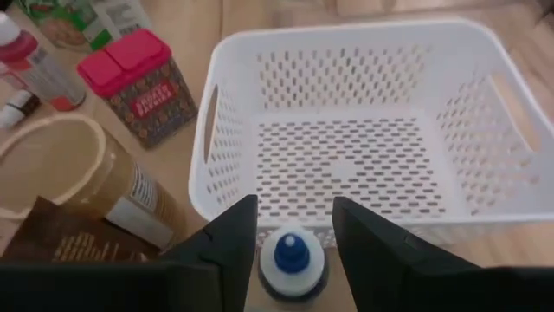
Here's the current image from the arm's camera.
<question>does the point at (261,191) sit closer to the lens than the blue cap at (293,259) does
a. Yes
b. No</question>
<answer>b</answer>
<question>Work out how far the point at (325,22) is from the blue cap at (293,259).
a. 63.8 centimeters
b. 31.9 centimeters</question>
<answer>b</answer>
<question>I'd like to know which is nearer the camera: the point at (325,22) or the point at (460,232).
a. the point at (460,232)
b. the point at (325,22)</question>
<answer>a</answer>
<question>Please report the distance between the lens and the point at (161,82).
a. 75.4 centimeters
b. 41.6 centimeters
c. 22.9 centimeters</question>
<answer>c</answer>
